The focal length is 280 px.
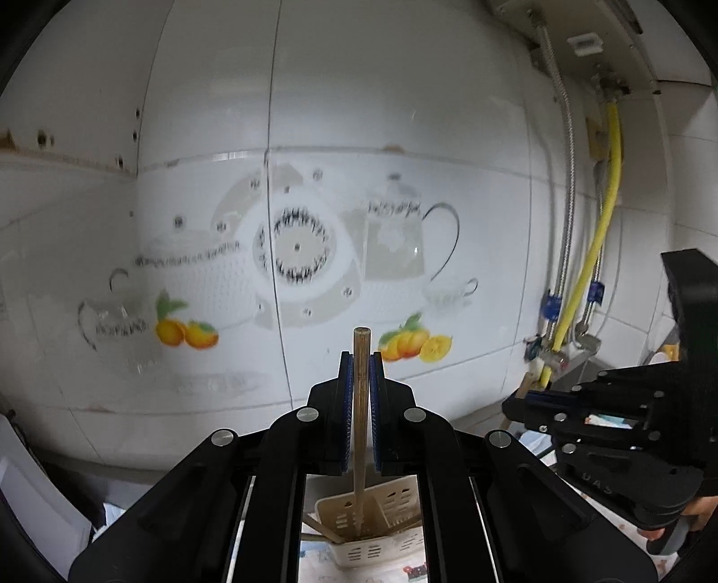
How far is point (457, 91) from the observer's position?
0.244 metres

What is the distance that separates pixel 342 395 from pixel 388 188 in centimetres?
21.2

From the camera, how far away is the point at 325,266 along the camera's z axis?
0.252m

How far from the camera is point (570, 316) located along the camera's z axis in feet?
1.278

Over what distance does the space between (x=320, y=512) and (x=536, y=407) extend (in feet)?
0.782

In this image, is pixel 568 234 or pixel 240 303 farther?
pixel 568 234

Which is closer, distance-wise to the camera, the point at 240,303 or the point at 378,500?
the point at 240,303

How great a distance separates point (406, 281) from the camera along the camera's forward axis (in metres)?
0.285

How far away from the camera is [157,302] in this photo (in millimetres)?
205

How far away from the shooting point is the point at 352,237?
0.254 m

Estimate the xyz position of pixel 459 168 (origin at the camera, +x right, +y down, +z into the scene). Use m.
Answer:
(0.107, -0.134, 0.270)

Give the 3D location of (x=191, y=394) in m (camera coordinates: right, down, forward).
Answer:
(-0.182, 0.111, 0.238)

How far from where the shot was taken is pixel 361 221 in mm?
252

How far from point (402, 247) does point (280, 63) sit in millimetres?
223

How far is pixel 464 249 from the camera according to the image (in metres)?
0.300

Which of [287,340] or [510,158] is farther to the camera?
[510,158]

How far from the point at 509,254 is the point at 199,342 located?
0.377 m
